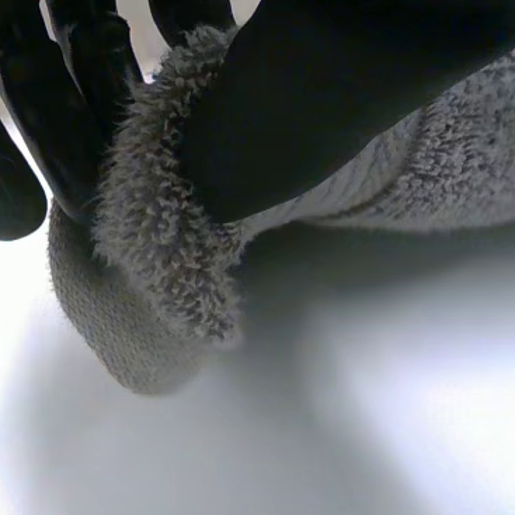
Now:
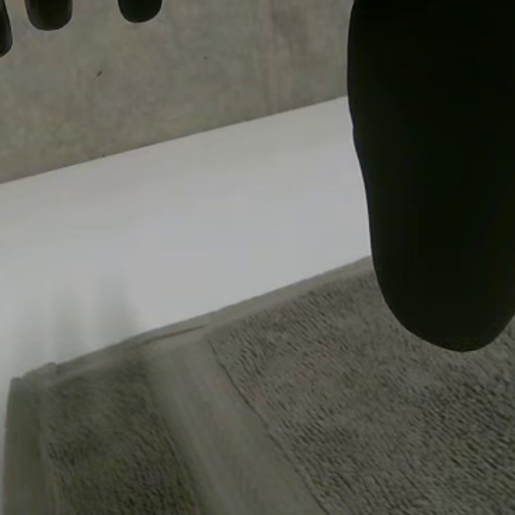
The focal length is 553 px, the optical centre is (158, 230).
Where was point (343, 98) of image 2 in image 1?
out of view
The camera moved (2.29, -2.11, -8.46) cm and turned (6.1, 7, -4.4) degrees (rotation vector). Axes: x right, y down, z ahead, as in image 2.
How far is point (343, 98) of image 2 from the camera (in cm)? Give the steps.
In image 1: out of view, so can't triangulate
Depth by eye ≈ 70.7 cm
